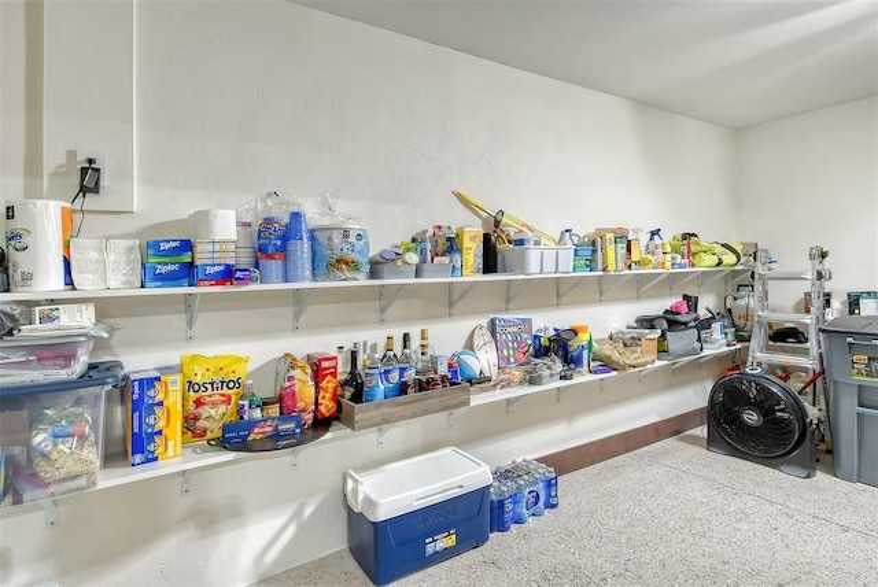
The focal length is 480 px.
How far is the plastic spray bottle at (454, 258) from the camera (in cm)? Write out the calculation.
Edge pixels: (449, 236), (459, 276)
Physical size: about 19.7 cm
Size in the image = sqrt((459 - 449)^2 + (276 - 236)^2) = 41 px
Distance from the camera = focal length * physical size / size in the image = 480 * 19.7 / 41 = 230.6 cm
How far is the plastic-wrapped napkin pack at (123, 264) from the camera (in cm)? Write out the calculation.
Edge pixels: (123, 239), (123, 289)
Physical size: about 16.4 cm
Size in the image = 289 - 239 = 50 px
Distance from the camera = focal length * physical size / size in the image = 480 * 16.4 / 50 = 157.4 cm
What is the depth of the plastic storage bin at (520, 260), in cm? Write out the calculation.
Edge pixels: (497, 259), (542, 260)
Physical size: about 22.6 cm
Size in the image = sqrt((542 - 497)^2 + (260 - 259)^2) = 45 px
Distance from the camera = focal length * physical size / size in the image = 480 * 22.6 / 45 = 241.1 cm
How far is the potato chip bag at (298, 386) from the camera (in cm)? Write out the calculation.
Edge pixels: (303, 359), (303, 427)
Physical size: about 26.8 cm
Size in the image = 427 - 359 = 68 px
Distance from the camera = focal length * physical size / size in the image = 480 * 26.8 / 68 = 189.2 cm
